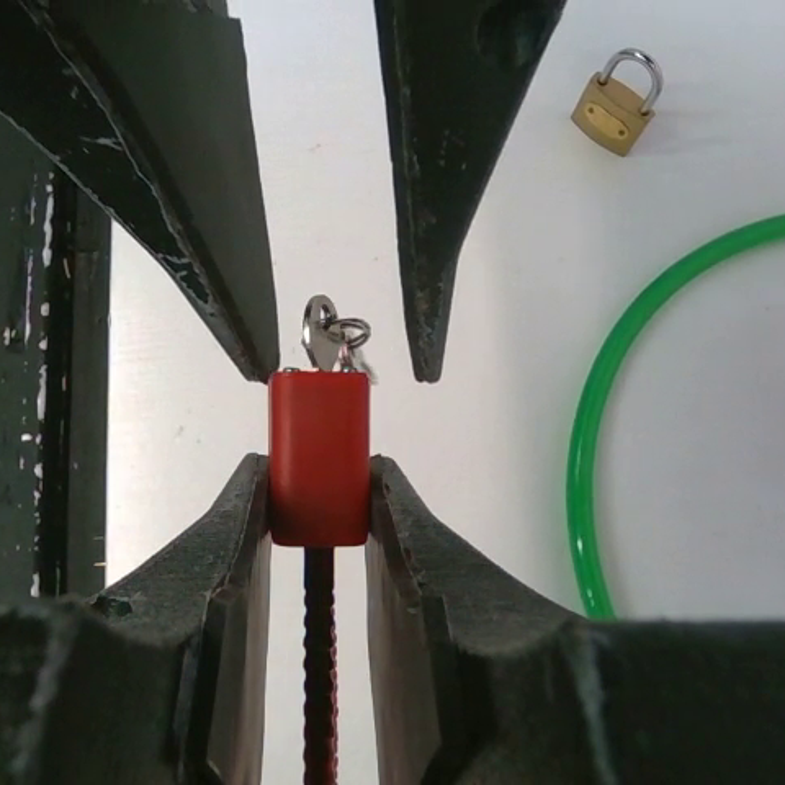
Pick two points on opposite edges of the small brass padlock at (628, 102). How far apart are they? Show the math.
Real size ≈ 3.7 cm
Edge pixels: (591, 77), (652, 118)
Apparent size = √((652 − 591)² + (118 − 77)²) = 73 px
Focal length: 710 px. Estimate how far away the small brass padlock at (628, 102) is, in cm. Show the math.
Depth = focal length × real size / apparent size = 710 × 3.7 / 73 = 36.0 cm
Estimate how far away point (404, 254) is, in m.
0.110
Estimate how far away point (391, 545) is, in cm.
10.4
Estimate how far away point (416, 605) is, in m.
0.078
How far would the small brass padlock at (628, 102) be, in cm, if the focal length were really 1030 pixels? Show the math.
Depth = focal length × real size / apparent size = 1030 × 3.7 / 73 = 52.2 cm
